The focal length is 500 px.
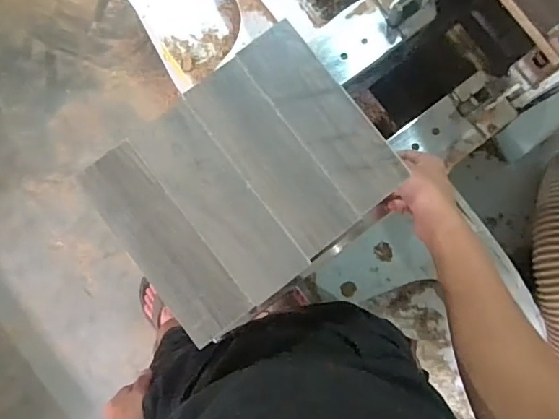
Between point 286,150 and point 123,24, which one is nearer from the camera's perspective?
point 286,150

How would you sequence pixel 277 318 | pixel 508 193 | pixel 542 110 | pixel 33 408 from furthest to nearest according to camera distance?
pixel 33 408 → pixel 508 193 → pixel 542 110 → pixel 277 318

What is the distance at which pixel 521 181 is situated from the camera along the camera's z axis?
0.827m

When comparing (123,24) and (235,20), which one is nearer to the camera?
(235,20)

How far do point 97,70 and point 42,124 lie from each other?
0.718 ft

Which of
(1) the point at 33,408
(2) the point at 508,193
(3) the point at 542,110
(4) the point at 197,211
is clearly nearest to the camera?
(4) the point at 197,211

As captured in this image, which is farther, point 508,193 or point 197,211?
point 508,193

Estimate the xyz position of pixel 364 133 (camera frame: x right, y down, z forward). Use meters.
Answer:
(0.083, -0.074, 0.484)

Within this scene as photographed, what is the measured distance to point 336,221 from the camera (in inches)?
18.99

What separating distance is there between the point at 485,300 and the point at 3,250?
1354 millimetres

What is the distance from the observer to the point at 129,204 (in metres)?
0.470

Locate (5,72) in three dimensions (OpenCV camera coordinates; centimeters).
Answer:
(-77.5, -38.7, 141.0)

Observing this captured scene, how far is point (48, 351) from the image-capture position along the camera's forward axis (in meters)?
1.400

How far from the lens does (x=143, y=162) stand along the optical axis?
47.6 centimetres

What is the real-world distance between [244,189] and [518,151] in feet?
1.696

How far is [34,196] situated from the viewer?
140.7cm

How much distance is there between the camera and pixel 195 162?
0.479 m

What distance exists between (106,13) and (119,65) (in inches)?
6.55

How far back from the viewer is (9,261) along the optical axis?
1.406 meters

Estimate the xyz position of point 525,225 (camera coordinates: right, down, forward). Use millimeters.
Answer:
(405, 26, 821)

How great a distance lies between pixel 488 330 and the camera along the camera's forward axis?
0.440 m

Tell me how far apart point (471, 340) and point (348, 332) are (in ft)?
0.502

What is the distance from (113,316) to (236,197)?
109.6 cm
